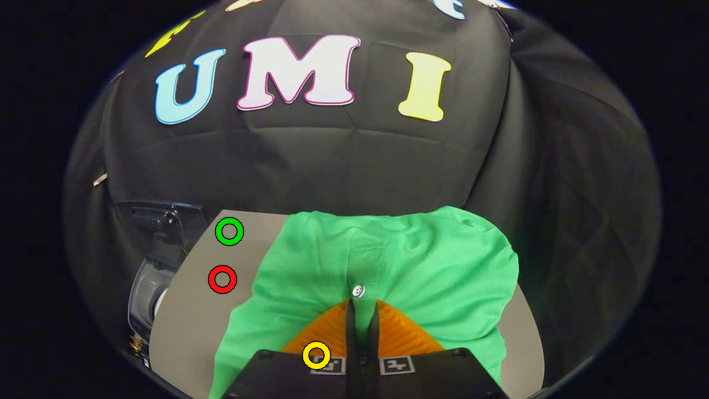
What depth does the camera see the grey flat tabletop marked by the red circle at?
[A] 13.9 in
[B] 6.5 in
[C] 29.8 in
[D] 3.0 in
[B]
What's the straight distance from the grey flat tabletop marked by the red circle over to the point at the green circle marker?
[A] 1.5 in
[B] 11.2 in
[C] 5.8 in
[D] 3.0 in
[D]
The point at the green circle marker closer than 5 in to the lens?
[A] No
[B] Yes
[A]
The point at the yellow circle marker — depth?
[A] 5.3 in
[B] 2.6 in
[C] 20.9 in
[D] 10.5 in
[B]
